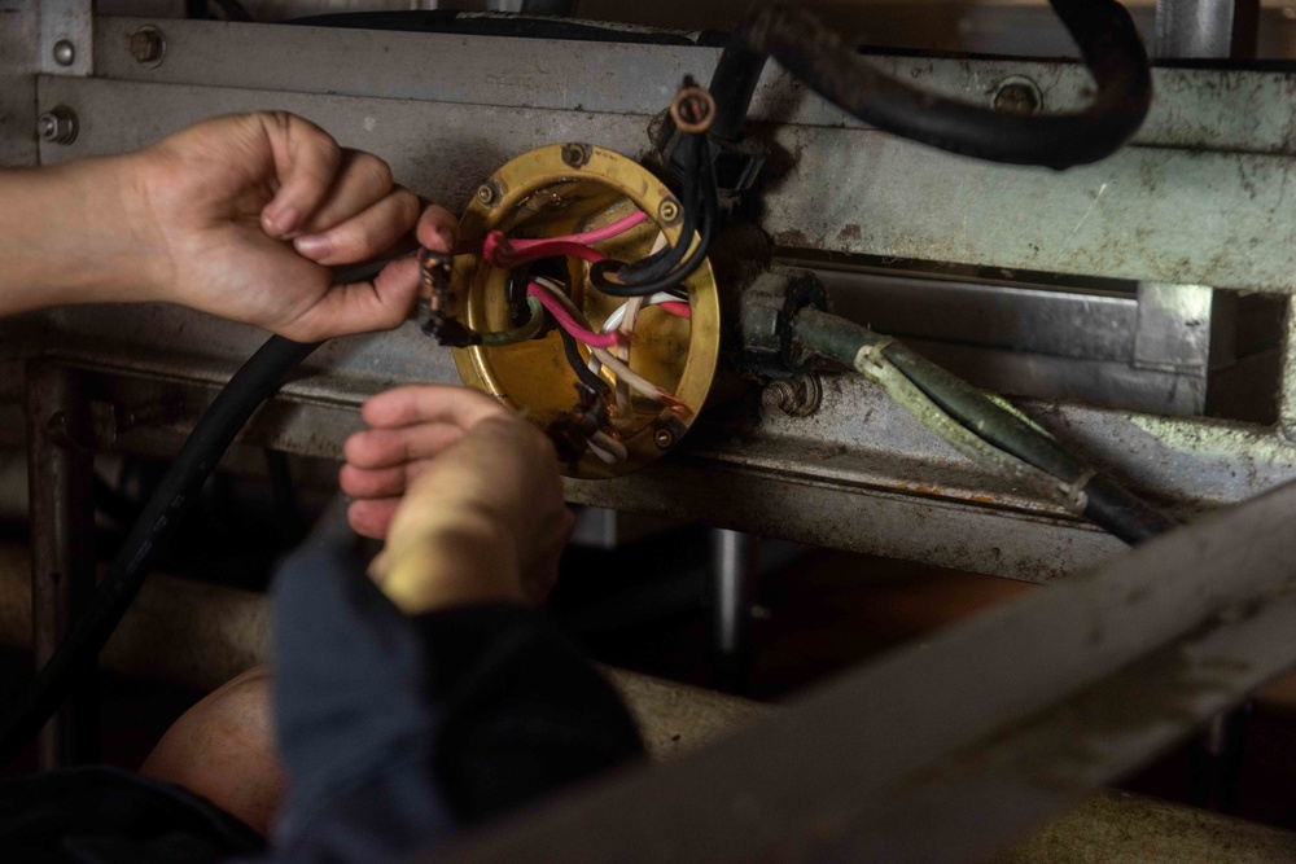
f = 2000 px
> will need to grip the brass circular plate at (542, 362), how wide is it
Around 13.6 cm across.
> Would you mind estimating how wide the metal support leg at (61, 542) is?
Approximately 2.9 cm.
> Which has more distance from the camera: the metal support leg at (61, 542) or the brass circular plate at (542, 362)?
The metal support leg is further.
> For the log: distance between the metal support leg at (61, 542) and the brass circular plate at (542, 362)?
Around 31.0 cm, point to point.
